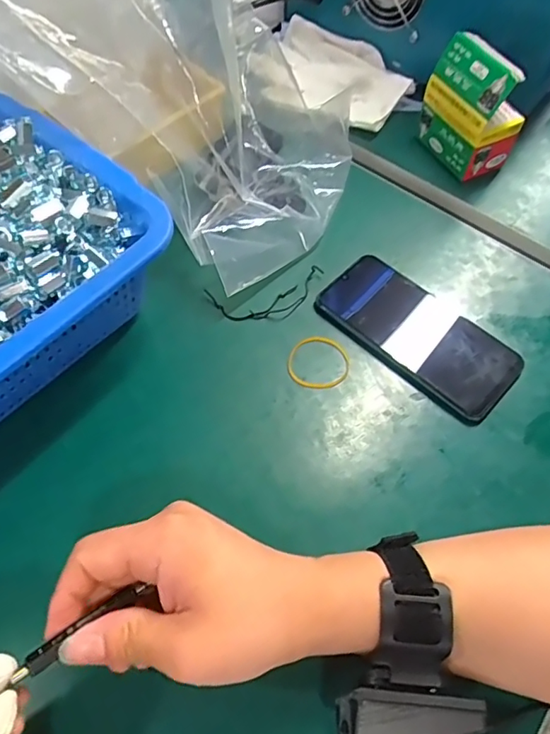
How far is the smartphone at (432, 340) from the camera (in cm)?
41.3
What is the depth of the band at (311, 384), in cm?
40.6
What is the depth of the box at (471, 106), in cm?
48.7
